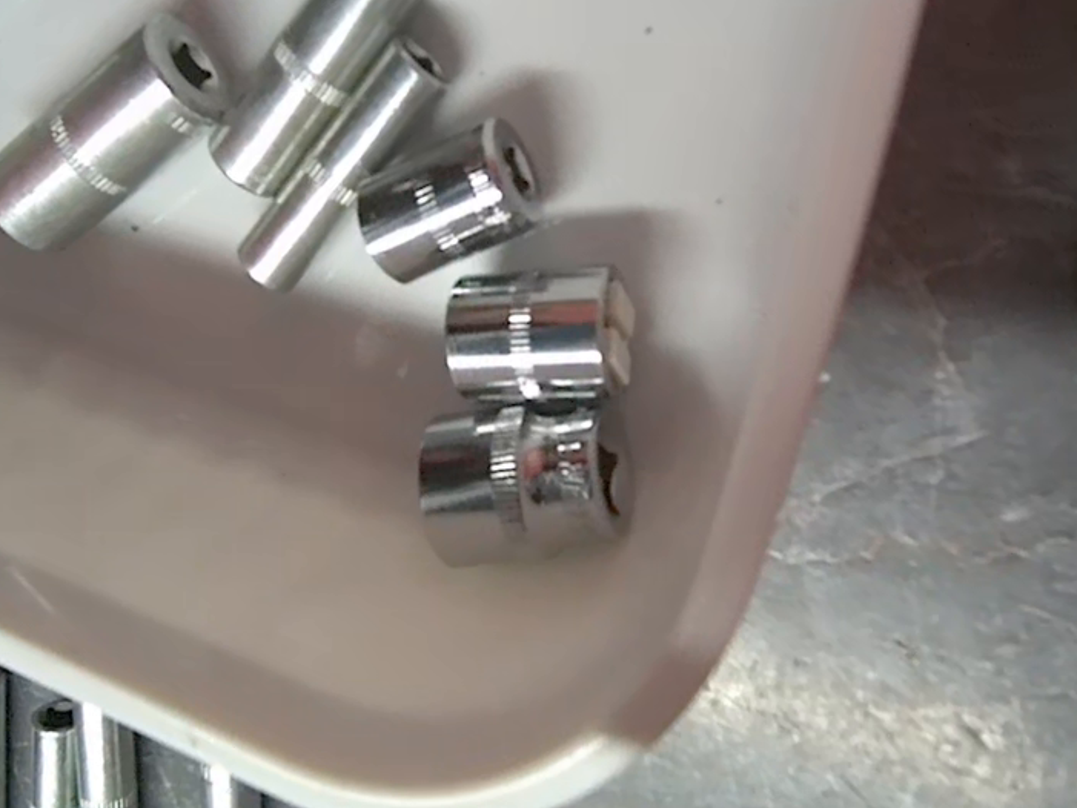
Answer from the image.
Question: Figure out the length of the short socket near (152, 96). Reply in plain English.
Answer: I make the short socket near (152, 96) about 5.3 centimeters.

